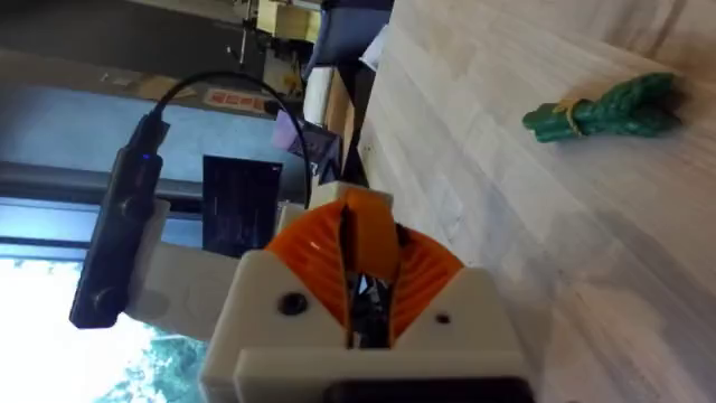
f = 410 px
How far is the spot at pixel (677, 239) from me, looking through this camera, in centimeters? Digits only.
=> 20.5
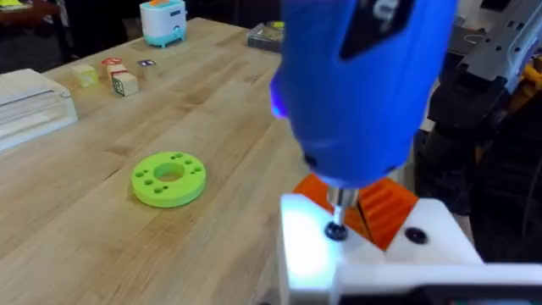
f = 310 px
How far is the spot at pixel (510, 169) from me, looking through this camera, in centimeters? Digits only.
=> 125.0
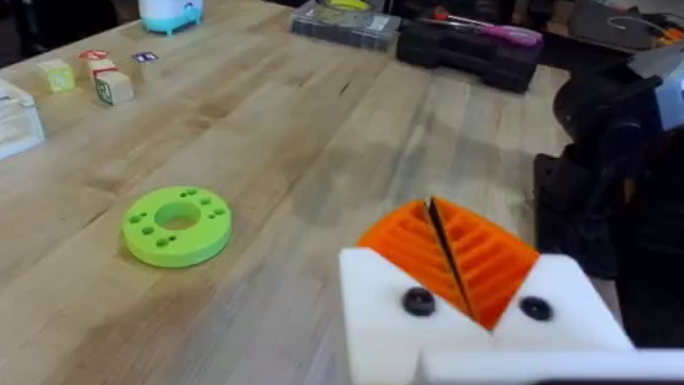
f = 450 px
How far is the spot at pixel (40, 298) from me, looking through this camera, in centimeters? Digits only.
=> 31.8
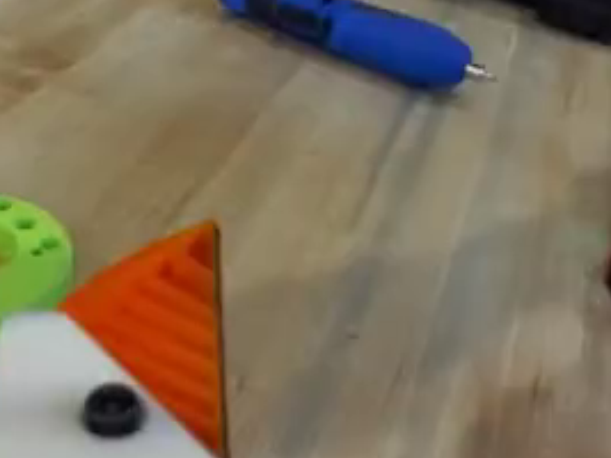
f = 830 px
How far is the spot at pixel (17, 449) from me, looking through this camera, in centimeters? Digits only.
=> 12.1
